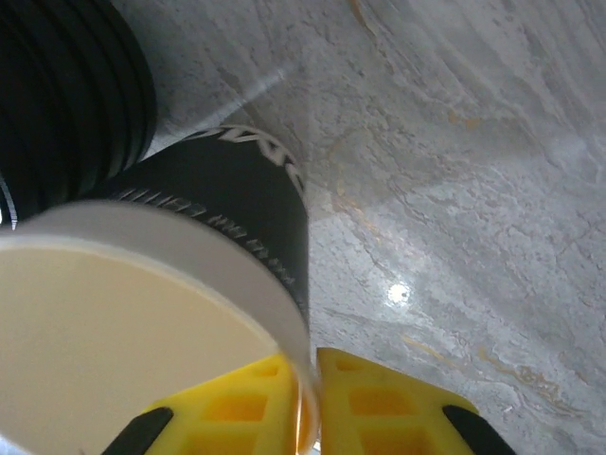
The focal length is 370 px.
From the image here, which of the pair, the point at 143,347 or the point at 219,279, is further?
the point at 143,347

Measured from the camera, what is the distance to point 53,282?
0.091m

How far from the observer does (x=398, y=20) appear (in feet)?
0.439

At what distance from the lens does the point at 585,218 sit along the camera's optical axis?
156mm

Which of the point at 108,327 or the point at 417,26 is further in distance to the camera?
the point at 417,26

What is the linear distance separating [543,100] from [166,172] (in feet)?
0.451

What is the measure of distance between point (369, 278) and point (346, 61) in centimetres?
10.3

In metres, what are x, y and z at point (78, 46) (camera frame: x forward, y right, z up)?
(0.112, -0.069, 0.055)

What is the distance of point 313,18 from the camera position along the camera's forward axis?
13.8 cm

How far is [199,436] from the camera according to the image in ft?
0.191

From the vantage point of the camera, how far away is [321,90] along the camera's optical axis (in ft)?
0.492

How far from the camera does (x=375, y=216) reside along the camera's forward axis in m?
0.172

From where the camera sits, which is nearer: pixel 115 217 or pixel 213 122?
pixel 115 217

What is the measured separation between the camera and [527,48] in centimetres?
13.1

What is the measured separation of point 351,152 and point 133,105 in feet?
0.287

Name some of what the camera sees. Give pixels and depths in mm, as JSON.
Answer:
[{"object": "dark wall", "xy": [237, 209], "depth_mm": 89}]

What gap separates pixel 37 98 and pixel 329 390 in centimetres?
10.6

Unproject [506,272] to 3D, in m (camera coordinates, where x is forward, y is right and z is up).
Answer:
(0.175, 0.096, -0.021)
